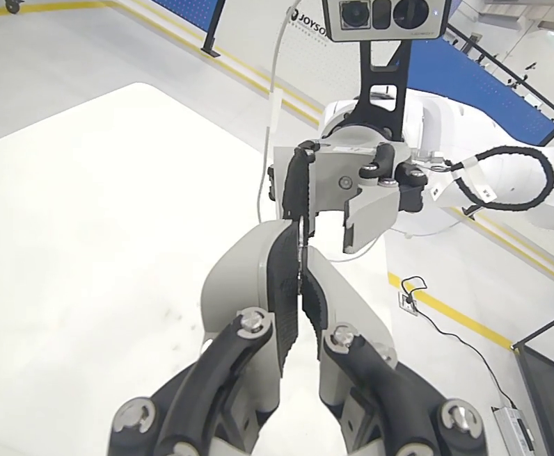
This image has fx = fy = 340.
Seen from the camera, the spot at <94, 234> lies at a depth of 38.0 cm.
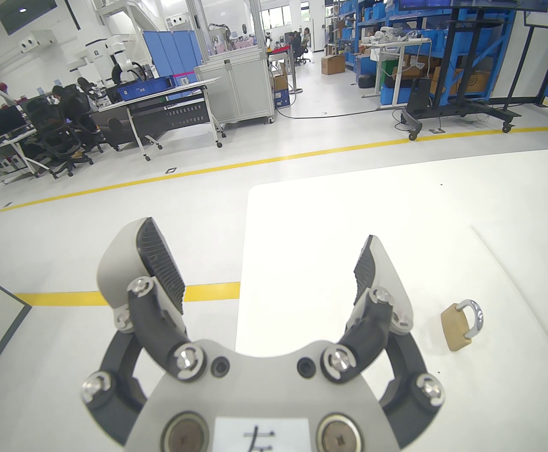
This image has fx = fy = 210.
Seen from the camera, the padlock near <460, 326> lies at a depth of 21.0 cm.
